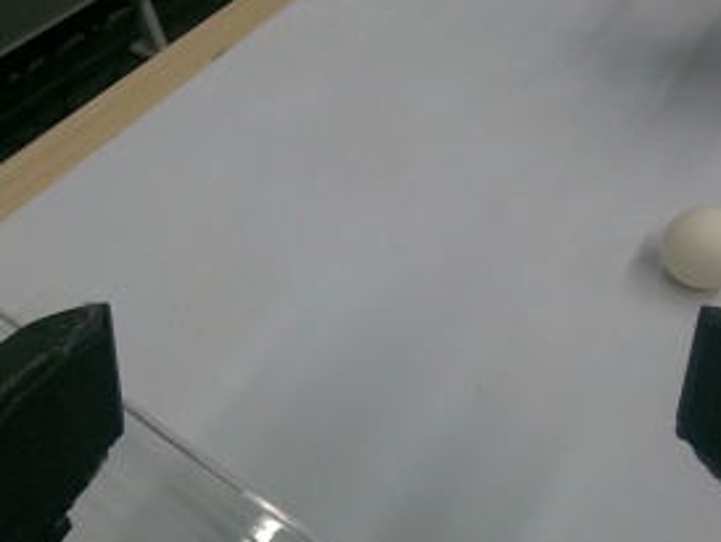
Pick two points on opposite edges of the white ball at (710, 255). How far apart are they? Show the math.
Real size ~ 3.7 cm
Opposite edges: (710, 207), (710, 286)
Size in pixels = 286 - 207 = 79 px
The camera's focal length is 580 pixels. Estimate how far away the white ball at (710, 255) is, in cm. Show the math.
Depth = focal length * real size / size in pixels = 580 * 3.7 / 79 = 27.2 cm
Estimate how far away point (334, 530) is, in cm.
24.0
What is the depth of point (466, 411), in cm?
26.6
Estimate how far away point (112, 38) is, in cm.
196.1
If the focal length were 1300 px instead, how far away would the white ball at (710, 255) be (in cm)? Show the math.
Depth = focal length * real size / size in pixels = 1300 * 3.7 / 79 = 60.9 cm
